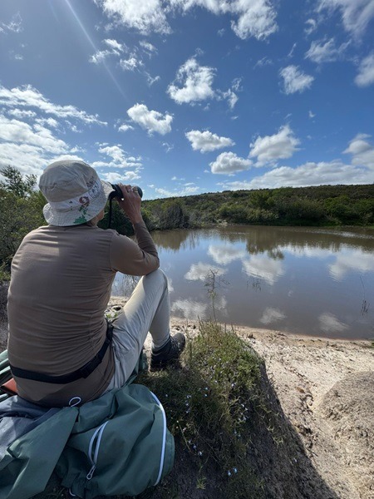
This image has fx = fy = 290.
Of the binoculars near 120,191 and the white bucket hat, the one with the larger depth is the binoculars.
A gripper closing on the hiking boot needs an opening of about 0.09 m.
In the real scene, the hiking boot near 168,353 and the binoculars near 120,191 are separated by 0.78 m, point to point.
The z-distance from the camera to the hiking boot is 1.38 m.
